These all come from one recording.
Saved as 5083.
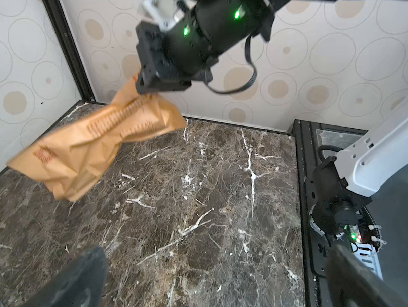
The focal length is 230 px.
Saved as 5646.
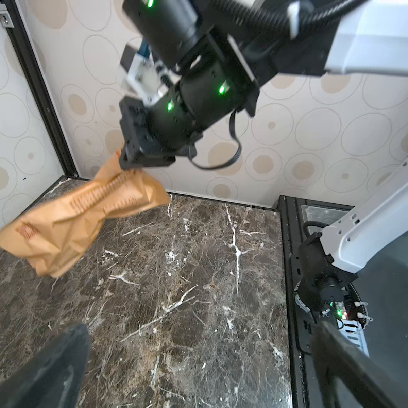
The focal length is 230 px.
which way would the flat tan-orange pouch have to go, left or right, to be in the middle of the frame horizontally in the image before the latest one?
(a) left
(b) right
(b) right

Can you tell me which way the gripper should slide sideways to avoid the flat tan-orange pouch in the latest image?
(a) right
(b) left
(a) right

